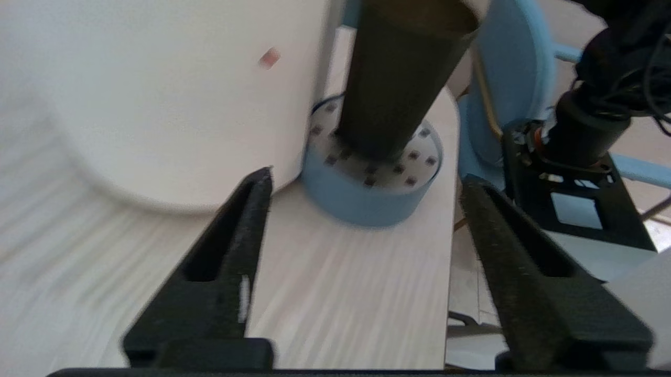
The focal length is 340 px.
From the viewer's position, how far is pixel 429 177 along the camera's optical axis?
10.89 inches

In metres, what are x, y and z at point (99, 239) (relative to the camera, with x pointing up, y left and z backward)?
(-0.034, 0.177, -0.253)

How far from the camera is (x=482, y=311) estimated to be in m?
1.133

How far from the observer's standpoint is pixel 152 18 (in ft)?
0.500

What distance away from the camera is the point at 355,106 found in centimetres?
24.4

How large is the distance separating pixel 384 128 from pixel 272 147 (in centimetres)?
8.0

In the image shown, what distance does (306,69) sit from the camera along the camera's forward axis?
211mm

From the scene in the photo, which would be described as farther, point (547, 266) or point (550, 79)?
point (550, 79)

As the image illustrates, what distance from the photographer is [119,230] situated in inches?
10.27

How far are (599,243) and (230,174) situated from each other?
408mm

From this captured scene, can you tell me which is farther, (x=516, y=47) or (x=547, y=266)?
(x=516, y=47)

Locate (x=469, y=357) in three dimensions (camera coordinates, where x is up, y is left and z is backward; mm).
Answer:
(-371, -300, -765)

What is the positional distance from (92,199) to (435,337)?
28.8 centimetres

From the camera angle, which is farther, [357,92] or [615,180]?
[615,180]

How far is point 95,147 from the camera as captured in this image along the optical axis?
222 millimetres

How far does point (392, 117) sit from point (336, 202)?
8.1 centimetres

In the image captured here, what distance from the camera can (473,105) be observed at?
3.317 ft

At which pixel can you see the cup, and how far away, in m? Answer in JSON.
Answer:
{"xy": [398, 84], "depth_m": 0.213}
